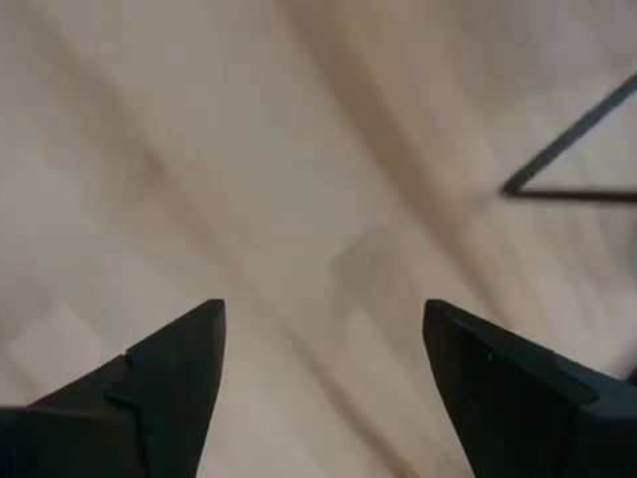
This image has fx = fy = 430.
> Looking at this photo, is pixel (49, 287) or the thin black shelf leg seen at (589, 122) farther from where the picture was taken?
thin black shelf leg seen at (589, 122)
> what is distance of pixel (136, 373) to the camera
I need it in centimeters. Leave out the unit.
6
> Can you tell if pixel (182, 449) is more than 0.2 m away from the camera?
nope
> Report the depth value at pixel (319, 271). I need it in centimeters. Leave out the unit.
29
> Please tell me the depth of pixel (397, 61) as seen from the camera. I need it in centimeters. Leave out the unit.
30
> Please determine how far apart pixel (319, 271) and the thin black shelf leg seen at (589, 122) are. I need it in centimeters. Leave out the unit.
25
